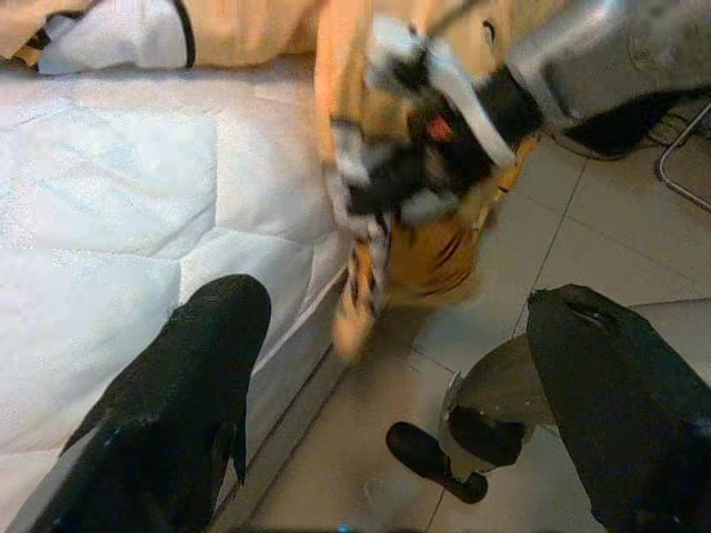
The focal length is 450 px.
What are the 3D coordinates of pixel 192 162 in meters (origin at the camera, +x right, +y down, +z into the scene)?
(-0.113, -0.071, 0.304)

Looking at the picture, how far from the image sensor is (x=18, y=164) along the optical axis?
27.2 centimetres

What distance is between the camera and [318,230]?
1.185ft

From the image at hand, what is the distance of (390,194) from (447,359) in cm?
64.6

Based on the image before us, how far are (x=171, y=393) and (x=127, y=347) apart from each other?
0.220 m

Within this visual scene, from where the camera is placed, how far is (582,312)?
0.276ft

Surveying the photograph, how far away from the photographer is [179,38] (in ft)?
1.044

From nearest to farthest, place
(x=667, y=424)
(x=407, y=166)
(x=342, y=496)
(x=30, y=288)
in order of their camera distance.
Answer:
(x=667, y=424), (x=30, y=288), (x=407, y=166), (x=342, y=496)

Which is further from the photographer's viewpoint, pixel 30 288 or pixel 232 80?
pixel 232 80

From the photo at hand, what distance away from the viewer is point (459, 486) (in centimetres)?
75.2

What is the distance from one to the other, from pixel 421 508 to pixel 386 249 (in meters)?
0.579

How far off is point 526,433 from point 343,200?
338mm

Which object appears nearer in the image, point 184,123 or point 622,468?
point 622,468

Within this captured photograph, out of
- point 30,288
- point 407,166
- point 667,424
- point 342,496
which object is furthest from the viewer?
point 342,496

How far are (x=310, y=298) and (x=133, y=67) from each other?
0.216 m

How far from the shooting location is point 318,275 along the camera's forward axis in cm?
37.8

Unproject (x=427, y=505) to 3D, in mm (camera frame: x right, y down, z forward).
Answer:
(110, 395, 748)

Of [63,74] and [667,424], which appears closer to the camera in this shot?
[667,424]

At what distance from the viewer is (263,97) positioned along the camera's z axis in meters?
0.343

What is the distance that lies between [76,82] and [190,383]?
331mm

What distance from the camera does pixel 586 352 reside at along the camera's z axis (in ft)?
0.259

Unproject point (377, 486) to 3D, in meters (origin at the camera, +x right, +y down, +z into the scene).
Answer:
(0.028, 0.367, 0.754)

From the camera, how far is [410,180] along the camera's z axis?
0.296 meters
